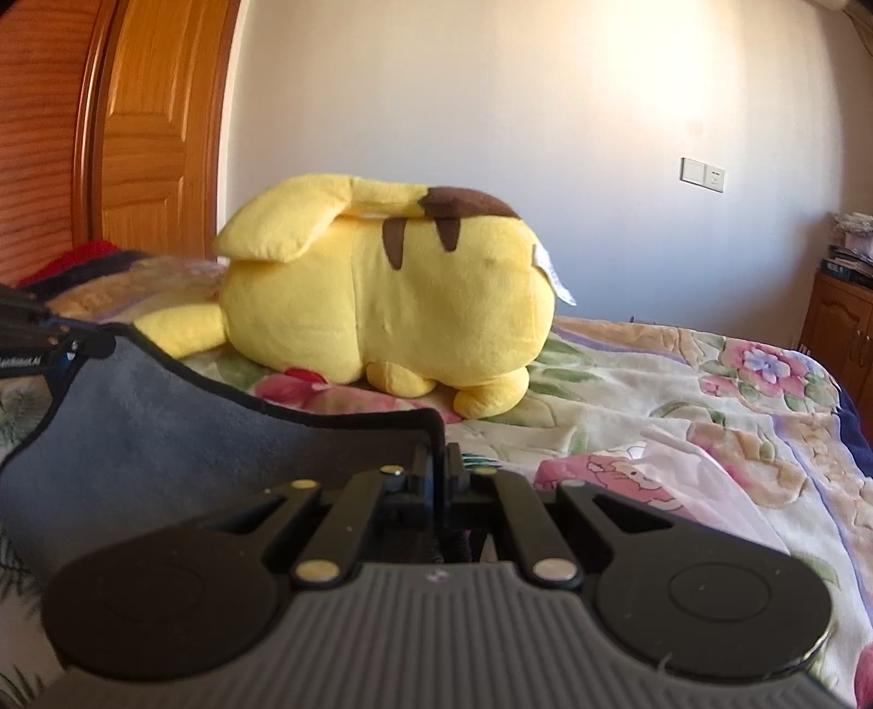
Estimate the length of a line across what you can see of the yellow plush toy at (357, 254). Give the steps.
Actual size: about 20.5 cm
Opposite edges: (331, 382), (373, 180)
Size in the image = sqrt((373 - 331)^2 + (382 - 180)^2) = 206 px
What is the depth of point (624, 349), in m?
0.526
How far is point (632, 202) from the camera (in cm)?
109.4
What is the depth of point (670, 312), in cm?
117.5
